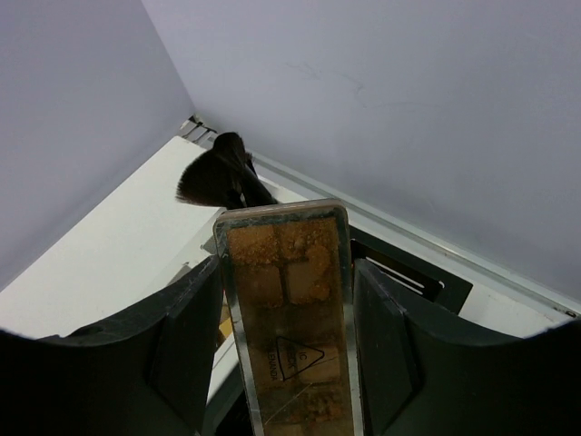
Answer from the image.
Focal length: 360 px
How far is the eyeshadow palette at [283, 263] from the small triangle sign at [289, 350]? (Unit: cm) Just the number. 3.9
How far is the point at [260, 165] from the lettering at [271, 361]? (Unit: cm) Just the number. 43.2
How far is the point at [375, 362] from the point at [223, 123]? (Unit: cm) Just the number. 57.1
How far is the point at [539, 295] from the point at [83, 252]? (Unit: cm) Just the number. 58.1
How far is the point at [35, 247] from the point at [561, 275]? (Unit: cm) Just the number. 69.8
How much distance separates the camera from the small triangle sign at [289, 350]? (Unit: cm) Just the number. 14.8
